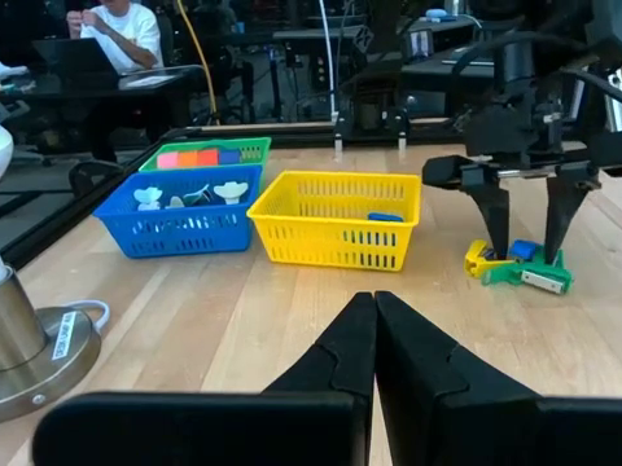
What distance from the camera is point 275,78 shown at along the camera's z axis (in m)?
2.964

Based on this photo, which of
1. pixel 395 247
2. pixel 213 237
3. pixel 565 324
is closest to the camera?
pixel 565 324

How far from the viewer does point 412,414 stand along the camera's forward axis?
0.222 ft

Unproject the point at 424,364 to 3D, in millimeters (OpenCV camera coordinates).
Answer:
(18, 21, 66)

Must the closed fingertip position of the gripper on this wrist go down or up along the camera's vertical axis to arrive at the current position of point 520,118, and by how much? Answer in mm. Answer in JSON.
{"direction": "up", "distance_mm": 105}

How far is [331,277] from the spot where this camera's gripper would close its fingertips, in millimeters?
271

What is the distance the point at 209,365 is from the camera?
294mm

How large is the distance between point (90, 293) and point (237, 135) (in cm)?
48.9

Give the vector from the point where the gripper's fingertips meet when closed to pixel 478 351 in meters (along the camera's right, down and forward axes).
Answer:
(0.101, 0.062, 0.175)

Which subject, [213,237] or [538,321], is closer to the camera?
[538,321]

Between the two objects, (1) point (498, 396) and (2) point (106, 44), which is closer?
(1) point (498, 396)

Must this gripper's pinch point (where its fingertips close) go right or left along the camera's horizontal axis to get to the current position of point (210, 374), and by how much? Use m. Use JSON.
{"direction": "left", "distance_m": 0.083}

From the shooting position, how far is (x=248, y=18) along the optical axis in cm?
281.3

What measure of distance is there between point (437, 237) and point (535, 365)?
178 millimetres

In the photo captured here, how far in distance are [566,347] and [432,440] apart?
10.88 inches

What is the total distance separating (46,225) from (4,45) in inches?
121.13

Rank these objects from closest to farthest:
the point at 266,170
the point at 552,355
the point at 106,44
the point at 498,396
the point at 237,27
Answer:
the point at 498,396, the point at 552,355, the point at 266,170, the point at 106,44, the point at 237,27

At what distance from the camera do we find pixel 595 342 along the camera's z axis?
0.920 feet

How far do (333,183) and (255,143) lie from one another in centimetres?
17.6

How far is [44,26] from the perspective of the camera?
9.213 ft

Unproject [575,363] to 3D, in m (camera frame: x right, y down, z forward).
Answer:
(0.175, 0.086, 0.266)

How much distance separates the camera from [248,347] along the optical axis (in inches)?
12.08

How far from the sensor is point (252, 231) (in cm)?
46.7

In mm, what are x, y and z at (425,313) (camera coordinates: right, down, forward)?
(90, 63, 323)

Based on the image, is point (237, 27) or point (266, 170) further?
point (237, 27)

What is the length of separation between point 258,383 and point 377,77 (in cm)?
52.1

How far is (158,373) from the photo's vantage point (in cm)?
29.2
